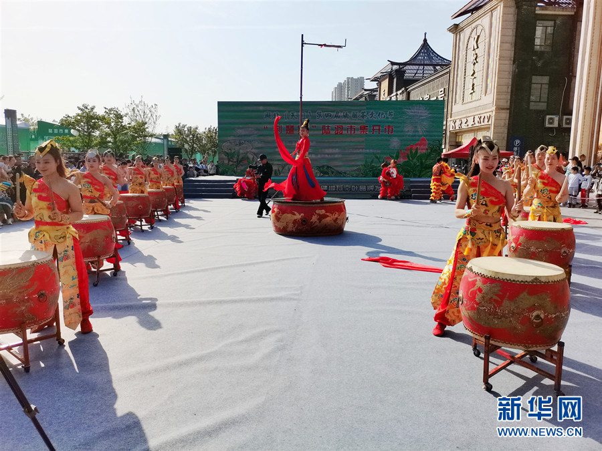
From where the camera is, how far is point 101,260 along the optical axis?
513 centimetres

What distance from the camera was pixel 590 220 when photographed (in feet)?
34.0

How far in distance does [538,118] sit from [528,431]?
24.2m

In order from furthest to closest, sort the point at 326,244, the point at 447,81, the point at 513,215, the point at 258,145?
the point at 447,81 → the point at 258,145 → the point at 326,244 → the point at 513,215

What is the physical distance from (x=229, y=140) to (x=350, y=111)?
6.39 meters

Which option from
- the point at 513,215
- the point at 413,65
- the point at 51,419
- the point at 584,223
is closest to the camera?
the point at 51,419

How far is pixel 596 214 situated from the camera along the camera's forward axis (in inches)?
462

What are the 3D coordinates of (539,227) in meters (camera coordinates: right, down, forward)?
(2.44, 0.02, 4.30)

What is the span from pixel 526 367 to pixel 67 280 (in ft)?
11.2

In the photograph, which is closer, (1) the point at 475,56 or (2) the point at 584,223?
(2) the point at 584,223

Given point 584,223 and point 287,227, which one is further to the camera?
point 584,223

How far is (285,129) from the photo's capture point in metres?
21.4

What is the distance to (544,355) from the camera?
2.65 m

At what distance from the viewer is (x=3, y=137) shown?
1588 cm

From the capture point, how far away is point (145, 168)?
1059 cm

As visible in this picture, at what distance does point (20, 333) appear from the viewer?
9.50ft

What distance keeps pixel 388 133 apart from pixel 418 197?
653 centimetres

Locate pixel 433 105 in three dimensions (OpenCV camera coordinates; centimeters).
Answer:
(673, -607, 2131)

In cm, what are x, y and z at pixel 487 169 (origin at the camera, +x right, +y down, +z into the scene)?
(143, -43, 322)

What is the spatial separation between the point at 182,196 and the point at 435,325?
10.8m

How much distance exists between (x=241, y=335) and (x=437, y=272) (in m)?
2.92

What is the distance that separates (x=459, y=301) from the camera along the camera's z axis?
3088 millimetres

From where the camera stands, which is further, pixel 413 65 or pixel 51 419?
pixel 413 65
